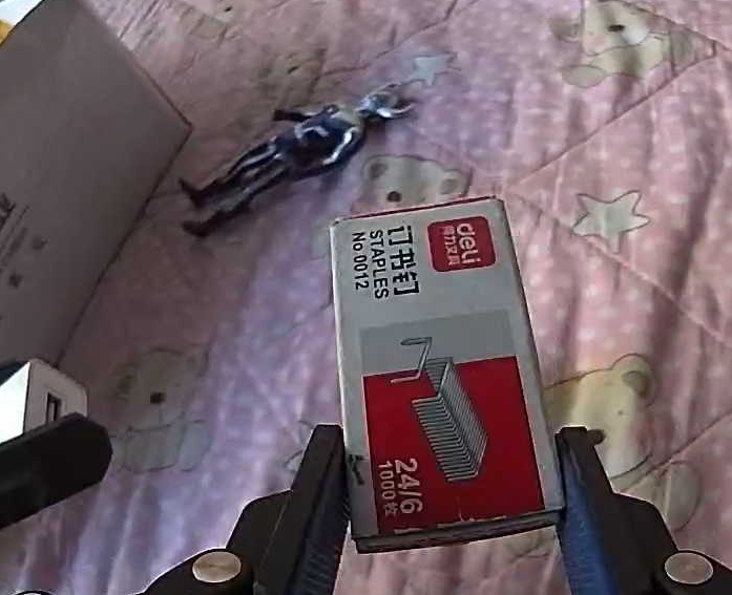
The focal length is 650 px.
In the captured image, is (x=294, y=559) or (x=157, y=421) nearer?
(x=294, y=559)

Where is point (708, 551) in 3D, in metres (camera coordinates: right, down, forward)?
(0.091, 0.071, 0.149)

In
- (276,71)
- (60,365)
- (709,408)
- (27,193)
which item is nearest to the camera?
(709,408)

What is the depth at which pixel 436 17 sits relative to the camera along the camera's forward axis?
316 mm

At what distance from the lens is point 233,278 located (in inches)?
10.93

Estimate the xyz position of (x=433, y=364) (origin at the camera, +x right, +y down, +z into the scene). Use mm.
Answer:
(12, 12, 116)

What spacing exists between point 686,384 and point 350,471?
0.12 metres

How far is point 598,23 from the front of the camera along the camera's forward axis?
0.27 m

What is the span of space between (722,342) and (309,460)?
0.14 meters

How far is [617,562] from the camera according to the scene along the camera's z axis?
0.243 feet

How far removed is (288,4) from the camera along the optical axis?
0.39m

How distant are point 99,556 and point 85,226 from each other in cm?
16.0

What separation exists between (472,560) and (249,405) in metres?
0.10

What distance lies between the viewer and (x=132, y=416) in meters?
0.26

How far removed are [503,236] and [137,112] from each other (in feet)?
0.84

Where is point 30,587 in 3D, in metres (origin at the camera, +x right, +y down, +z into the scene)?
(-0.153, 0.128, 0.241)

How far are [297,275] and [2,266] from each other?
0.14 meters

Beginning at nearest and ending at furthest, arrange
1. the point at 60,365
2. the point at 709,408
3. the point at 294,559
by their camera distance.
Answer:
the point at 294,559
the point at 709,408
the point at 60,365

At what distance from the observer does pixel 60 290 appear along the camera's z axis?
29.9 cm

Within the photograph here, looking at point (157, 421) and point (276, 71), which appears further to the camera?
point (276, 71)

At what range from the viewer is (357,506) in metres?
0.11

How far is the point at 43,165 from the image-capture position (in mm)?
276

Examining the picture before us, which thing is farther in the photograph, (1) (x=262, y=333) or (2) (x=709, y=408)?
(1) (x=262, y=333)
